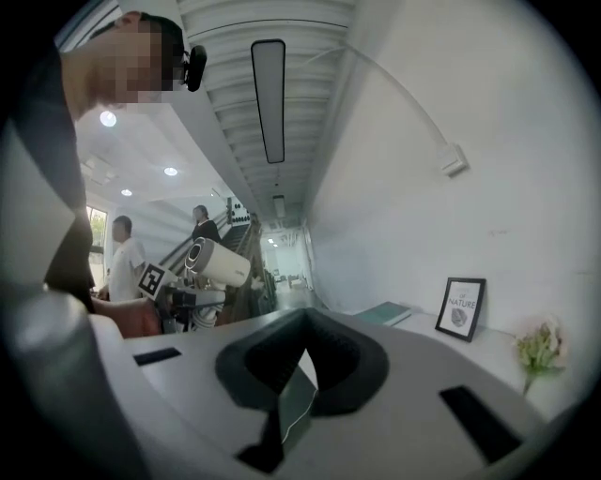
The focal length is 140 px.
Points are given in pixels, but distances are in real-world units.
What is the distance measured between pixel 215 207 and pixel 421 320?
548.1cm

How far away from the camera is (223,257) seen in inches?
9.68

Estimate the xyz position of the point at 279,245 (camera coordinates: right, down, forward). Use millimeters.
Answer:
(-814, 238, 4735)

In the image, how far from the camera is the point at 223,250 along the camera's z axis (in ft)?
0.828

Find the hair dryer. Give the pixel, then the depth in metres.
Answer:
(219,262), 0.237 metres

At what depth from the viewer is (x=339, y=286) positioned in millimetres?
1832

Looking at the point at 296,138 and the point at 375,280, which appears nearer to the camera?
the point at 375,280

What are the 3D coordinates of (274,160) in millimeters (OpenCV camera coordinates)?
(-329, -887, 1488)

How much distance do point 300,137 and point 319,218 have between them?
4.133 feet

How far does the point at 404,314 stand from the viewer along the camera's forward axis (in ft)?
1.744

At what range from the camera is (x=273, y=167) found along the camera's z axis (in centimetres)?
214.9

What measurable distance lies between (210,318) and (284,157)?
163.8 cm

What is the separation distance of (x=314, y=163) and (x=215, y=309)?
7.635 feet

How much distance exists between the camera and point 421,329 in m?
0.406

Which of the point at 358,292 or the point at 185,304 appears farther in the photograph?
the point at 358,292

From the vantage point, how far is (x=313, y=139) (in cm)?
166.6

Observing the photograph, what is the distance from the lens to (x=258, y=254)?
10.348 ft
